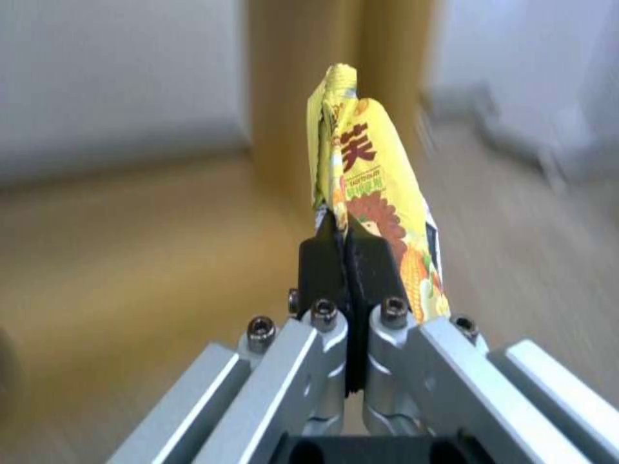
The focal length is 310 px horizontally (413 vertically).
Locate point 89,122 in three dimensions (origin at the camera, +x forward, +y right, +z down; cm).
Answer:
(78.5, -56.7, -21.1)

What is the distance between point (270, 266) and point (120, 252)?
8.83 inches

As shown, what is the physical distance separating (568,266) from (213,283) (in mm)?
664

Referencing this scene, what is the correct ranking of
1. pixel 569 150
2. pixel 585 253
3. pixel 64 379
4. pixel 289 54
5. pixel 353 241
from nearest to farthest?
pixel 353 241 < pixel 64 379 < pixel 289 54 < pixel 585 253 < pixel 569 150

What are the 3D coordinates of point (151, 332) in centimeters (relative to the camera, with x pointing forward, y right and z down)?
(38.9, -20.2, 9.5)

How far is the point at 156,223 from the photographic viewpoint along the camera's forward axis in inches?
20.14

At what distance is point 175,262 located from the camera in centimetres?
44.5

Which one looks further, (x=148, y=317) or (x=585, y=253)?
(x=585, y=253)

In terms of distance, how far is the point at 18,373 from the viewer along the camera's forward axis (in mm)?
325

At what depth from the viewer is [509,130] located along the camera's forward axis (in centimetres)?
102.3

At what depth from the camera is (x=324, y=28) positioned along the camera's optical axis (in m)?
0.390

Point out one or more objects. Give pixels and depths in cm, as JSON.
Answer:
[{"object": "glossy yellow wrapper", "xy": [367, 194], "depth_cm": 14.7}]

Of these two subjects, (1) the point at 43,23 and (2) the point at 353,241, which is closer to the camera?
(2) the point at 353,241

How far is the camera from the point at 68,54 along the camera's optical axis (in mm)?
718

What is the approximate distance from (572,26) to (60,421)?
4.117ft

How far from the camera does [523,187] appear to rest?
857 mm

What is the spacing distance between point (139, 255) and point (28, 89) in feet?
1.776

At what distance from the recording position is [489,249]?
64.5 cm
